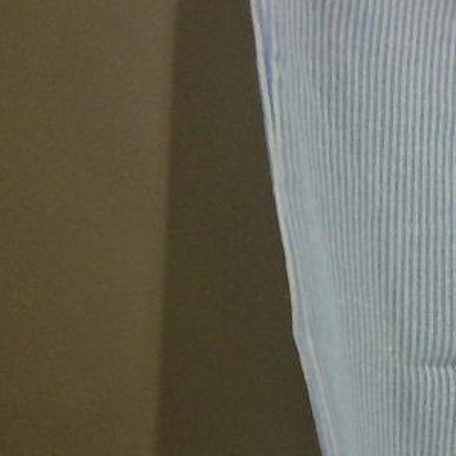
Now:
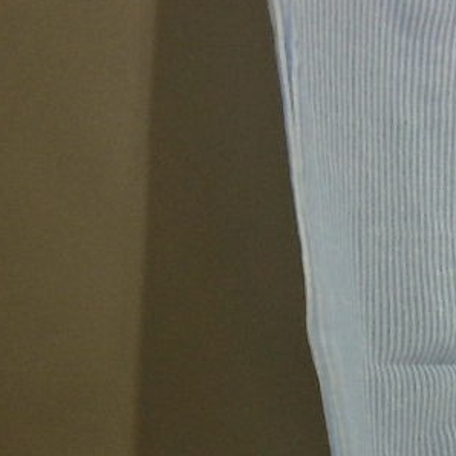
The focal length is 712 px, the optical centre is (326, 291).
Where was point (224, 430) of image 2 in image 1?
[254, 443]
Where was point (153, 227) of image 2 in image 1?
[179, 231]
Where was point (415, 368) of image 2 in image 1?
[452, 375]
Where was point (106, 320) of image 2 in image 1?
[130, 329]
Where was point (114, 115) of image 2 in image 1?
[136, 114]
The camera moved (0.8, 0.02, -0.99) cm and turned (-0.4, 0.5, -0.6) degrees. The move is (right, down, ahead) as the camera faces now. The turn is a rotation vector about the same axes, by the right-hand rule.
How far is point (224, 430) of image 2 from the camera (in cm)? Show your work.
Match in image 1: (254, 443)
Lens distortion: small
With the camera's turn undone = (254, 443) rotated by (0.4, -0.5, 0.6) degrees = (246, 437)
Parallax in x = 246 - 224 = 22 px
Pixels from centre = 246 - 326 = -80 px
Depth = (focal length * move right - pixels from centre * move ahead) / parallax = (712 * 0.8 - (-80) * (-0.99)) / 22 = (569.6 - 79.2) / 22 = 490.4 / 22 = 22.3 cm
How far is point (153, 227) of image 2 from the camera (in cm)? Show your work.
Match in image 1: (179, 231)
Lens distortion: small
With the camera's turn undone = (179, 231) rotated by (0.4, -0.5, 0.6) degrees = (173, 224)
Parallax in x = 173 - 153 = 20 px
Pixels from centre = 173 - 326 = -153 px
Depth = (focal length * move right - pixels from centre * move ahead) / parallax = (712 * 0.8 - (-153) * (-0.99)) / 20 = (569.6 - 151.47) / 20 = 418.13 / 20 = 20.9 cm
